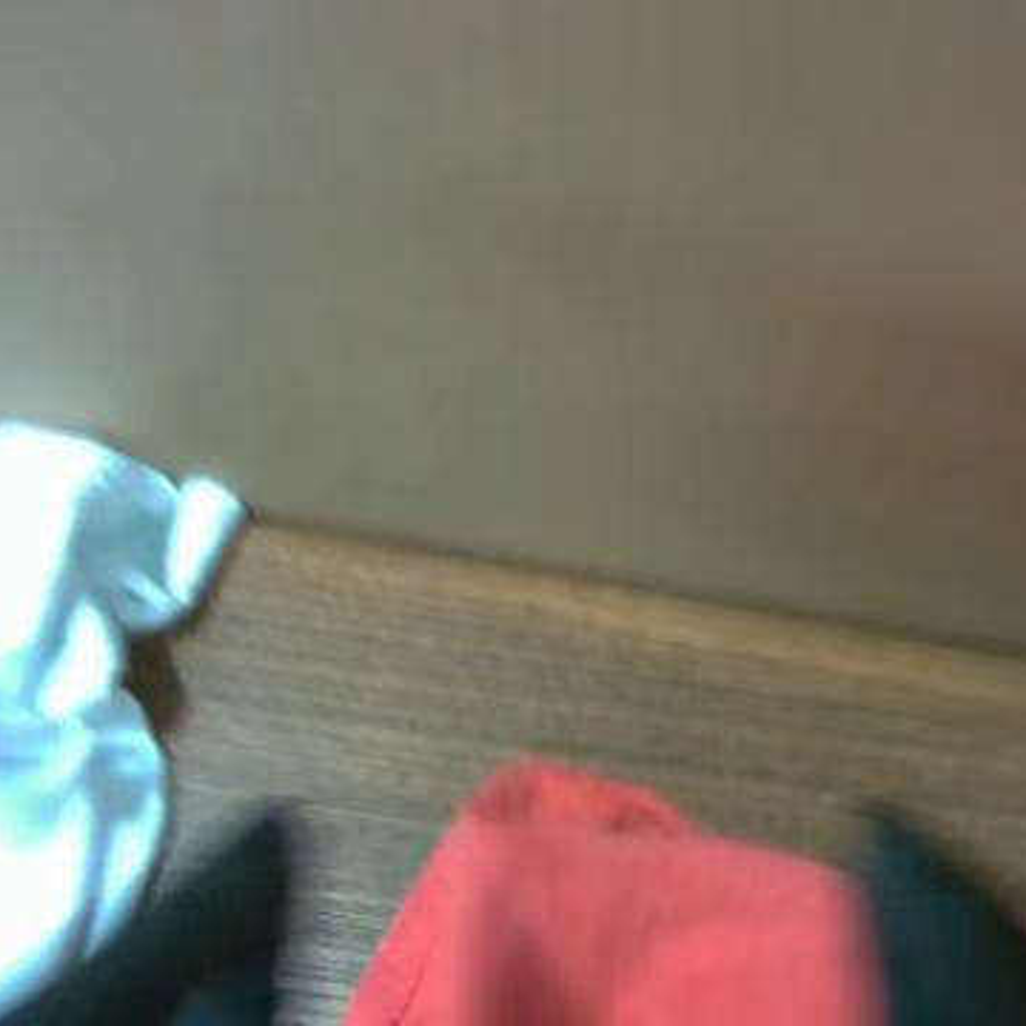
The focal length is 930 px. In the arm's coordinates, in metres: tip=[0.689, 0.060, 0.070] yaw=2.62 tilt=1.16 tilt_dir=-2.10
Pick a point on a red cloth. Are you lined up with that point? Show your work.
Red cloth: pixel (597, 916)
Spot straight below the gripper: (571, 998)
Offset right in the image ≈ 0.003 m
Offset up in the image ≈ 0.012 m
Image right, in the arm's axes = (cos(yaw), sin(yaw)) = (cos(2.62), sin(2.62)) = (-0.867, 0.498)
Image up, in the arm's axes = (-sin(yaw), cos(yaw)) = (-0.498, -0.867)
Move = offset right × image right + offset up × image up = 0.003 × (-0.867, 0.498) + 0.012 × (-0.498, -0.867) = (-0.009, -0.009) m
Goal = tip + move = (0.689, 0.060) + (-0.009, -0.009) = (0.680, 0.051) m
Length of the move = √((-0.009)² + (-0.009)²) = 0.013 m
Lined up (within 0.02 m)? 0.013 < 0.02, so yes
